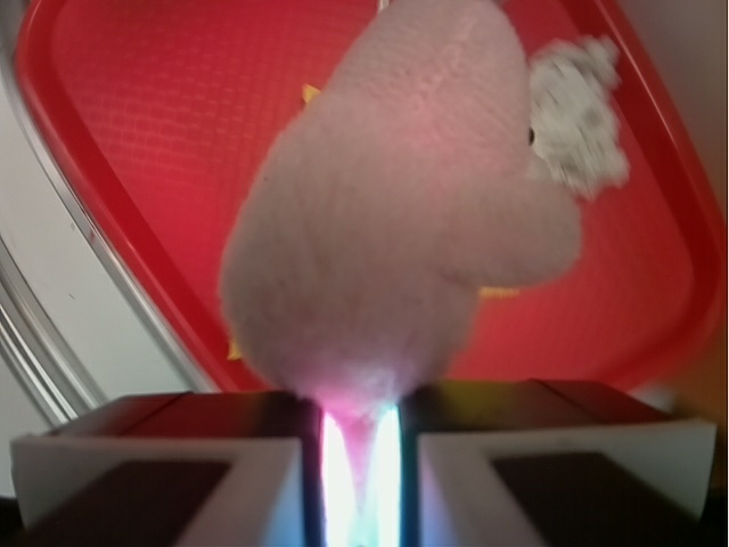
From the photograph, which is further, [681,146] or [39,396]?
[39,396]

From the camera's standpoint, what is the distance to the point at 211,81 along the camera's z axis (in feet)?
0.68

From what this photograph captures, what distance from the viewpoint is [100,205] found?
8.61 inches

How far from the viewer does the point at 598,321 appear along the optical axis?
220mm

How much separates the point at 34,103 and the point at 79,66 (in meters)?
0.04

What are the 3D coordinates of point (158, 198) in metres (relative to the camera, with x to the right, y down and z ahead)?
(-0.114, -0.049, 0.224)

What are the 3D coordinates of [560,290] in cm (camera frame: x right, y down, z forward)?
(12.7, 0.7, 21.9)

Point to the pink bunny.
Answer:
(399,194)

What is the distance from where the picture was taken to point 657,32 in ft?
0.55

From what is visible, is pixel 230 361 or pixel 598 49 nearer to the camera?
pixel 598 49

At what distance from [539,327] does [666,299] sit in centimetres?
8.1

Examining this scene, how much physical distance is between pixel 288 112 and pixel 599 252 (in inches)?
7.72

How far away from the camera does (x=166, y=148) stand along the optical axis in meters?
0.22

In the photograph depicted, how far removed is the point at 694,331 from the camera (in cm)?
20.6

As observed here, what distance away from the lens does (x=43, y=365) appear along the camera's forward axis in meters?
0.26

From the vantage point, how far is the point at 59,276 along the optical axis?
0.24 metres

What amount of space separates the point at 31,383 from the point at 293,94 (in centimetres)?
28.3
